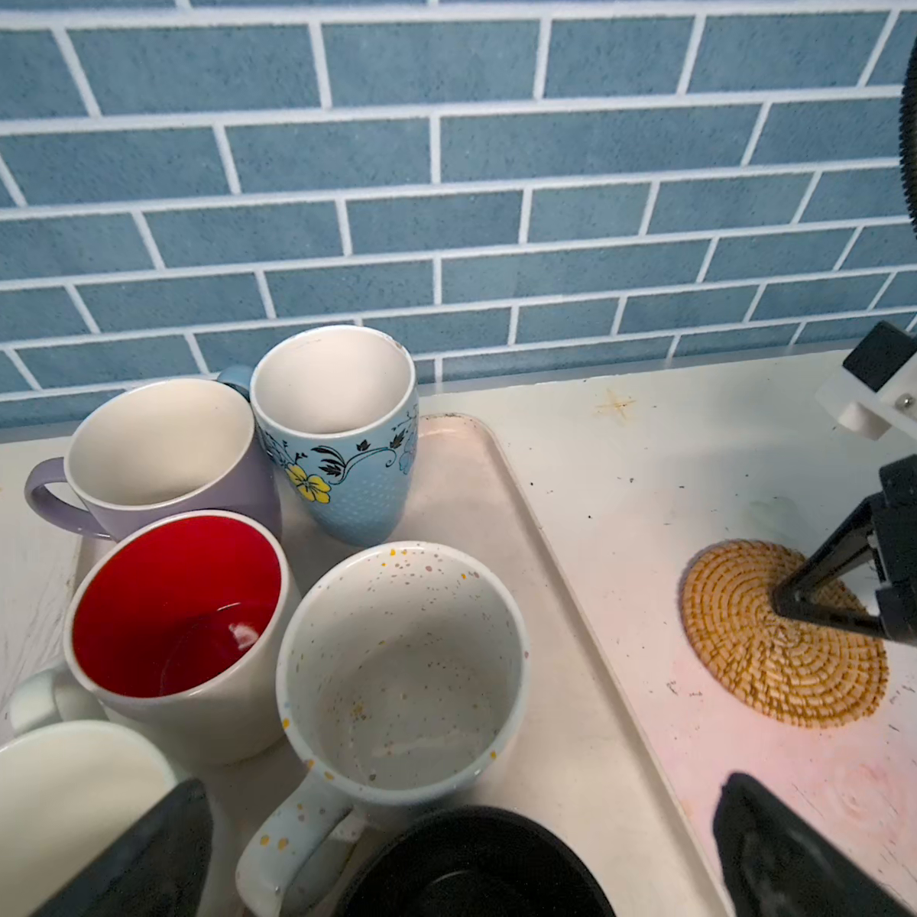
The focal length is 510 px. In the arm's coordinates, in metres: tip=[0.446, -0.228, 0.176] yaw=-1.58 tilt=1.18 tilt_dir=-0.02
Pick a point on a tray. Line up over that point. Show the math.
Tray: pixel (584, 781)
Going straight down, the gripper lands at: (440, 898)
Gap right in the picture ≈ 0.068 m
Gap up in the picture ≈ 0.043 m
Picture right, in the arm's axes = (cos(yaw), sin(yaw)) = (cos(-1.58), sin(-1.58)) = (-0.009, -1.000)
Picture up, in the arm's axes = (-sin(yaw), cos(yaw)) = (1.000, -0.009)
Move = gap right · picture right + gap up · picture up = 0.068 · (-0.009, -1.000) + 0.043 · (1.000, -0.009) = (0.042, -0.068) m
Goal = tip + move = (0.446, -0.228) + (0.042, -0.068) = (0.488, -0.296) m
Length of the move = √(0.042² + (-0.068)²) = 0.080 m
Lined up before moving (within 0.02 m)? 0.080 ≥ 0.02, so no
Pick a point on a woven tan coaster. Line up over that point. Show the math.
Woven tan coaster: pixel (808, 673)
Going straight down, the gripper lands at: (440, 898)
Gap right in the picture ≈ 0.196 m
Gap up in the picture ≈ 0.091 m
Picture right, in the arm's axes = (cos(yaw), sin(yaw)) = (cos(-1.58), sin(-1.58)) = (-0.009, -1.000)
Picture up, in the arm's axes = (-sin(yaw), cos(yaw)) = (1.000, -0.009)
Move = gap right · picture right + gap up · picture up = 0.196 · (-0.009, -1.000) + 0.091 · (1.000, -0.009) = (0.089, -0.197) m
Goal = tip + move = (0.446, -0.228) + (0.089, -0.197) = (0.535, -0.425) m
Length of the move = √(0.089² + (-0.197)²) = 0.216 m
Lined up before moving (within 0.02 m)? 0.216 ≥ 0.02, so no
